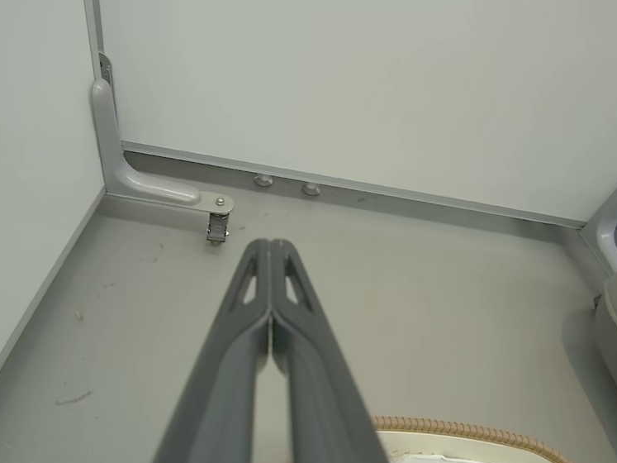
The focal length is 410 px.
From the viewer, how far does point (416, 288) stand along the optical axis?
730mm

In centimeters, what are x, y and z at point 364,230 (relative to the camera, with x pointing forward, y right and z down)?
(81.1, 11.0, -0.3)

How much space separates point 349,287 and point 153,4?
53.5 centimetres

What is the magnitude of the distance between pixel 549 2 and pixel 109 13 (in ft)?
2.054

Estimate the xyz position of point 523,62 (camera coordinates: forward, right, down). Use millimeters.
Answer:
(638, 323, -255)

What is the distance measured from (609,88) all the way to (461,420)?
1.831ft

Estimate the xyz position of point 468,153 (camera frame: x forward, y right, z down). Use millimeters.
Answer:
(746, 282, -139)

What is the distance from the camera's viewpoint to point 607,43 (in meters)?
0.623

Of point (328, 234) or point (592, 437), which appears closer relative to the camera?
point (592, 437)

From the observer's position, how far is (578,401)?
0.639m

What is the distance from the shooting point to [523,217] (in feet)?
2.785

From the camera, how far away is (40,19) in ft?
1.197

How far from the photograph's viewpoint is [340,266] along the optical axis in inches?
28.56

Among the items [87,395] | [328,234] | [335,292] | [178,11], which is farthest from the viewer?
[328,234]

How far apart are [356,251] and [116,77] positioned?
1.693ft

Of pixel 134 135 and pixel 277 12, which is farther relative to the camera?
pixel 134 135

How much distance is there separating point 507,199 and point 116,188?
0.716 m

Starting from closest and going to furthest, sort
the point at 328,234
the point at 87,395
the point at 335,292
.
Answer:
the point at 87,395, the point at 335,292, the point at 328,234

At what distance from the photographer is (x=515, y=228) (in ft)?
3.064

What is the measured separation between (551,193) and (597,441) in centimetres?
42.9

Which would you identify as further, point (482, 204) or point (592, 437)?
point (482, 204)

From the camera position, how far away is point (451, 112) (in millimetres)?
689

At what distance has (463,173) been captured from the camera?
773 mm
